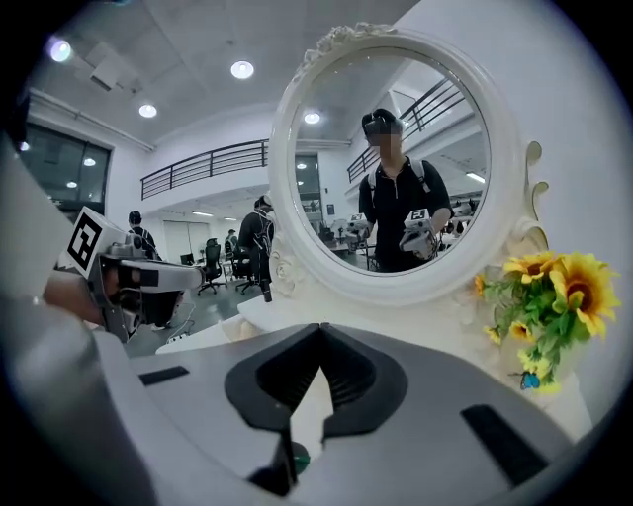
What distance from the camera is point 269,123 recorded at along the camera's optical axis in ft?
10.216

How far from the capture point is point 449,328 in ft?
0.655

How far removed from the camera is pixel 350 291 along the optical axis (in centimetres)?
29.9

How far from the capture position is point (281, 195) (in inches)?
14.77

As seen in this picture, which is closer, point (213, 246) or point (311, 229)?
point (311, 229)

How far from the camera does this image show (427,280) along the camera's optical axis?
212 mm

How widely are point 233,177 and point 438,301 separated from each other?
4.168 metres

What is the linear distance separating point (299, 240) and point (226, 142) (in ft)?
14.792

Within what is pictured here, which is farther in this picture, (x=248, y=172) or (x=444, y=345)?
(x=248, y=172)

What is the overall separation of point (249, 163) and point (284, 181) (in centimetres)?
380.6

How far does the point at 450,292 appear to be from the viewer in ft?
0.619

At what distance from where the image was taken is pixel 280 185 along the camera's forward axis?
14.77 inches

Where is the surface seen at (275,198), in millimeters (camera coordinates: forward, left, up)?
(385, 121, 146)

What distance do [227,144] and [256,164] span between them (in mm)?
1032

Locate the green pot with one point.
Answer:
(300, 456)

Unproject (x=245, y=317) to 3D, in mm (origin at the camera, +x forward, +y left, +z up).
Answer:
(354, 196, -175)

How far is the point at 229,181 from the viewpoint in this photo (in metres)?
3.126
